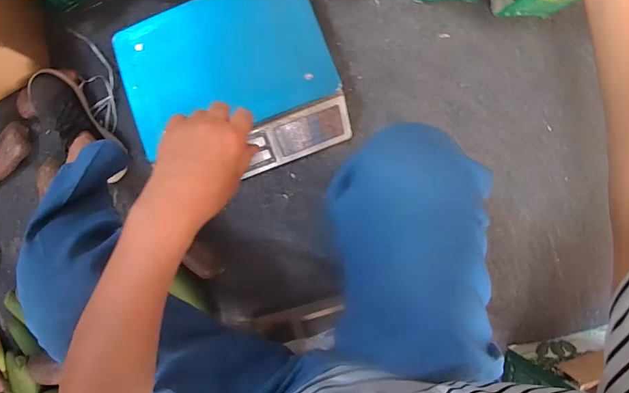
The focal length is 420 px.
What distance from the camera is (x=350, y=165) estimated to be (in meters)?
0.376

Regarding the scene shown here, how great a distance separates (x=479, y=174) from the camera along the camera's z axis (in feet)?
1.112

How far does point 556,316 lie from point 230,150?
2.819ft

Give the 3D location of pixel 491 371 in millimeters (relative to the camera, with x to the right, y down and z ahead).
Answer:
(200, 214, 436)

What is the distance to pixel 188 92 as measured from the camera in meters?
0.618

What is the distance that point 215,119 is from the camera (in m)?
0.345

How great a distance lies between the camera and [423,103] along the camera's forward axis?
2.480 feet

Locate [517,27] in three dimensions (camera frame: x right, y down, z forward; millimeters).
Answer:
(415, -341, 740)

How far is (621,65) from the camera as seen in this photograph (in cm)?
25.2

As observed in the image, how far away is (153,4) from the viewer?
714mm

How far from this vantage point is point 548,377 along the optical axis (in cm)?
65.4

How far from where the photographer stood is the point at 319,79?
2.062 feet

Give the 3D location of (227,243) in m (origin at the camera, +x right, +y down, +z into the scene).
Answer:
(-0.156, 0.085, 0.738)
